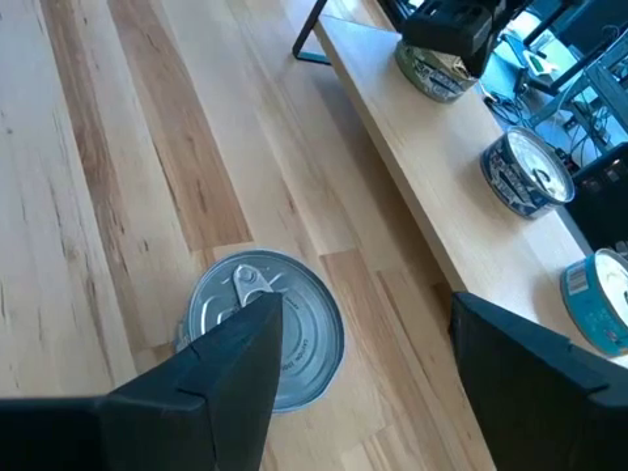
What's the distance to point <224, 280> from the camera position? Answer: 22.0 cm from the camera.
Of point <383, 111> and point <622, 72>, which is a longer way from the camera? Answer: It would be point <622, 72>.
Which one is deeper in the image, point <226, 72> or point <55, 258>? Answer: Point <226, 72> is farther.
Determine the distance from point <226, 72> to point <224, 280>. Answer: Roughly 20.5 cm.
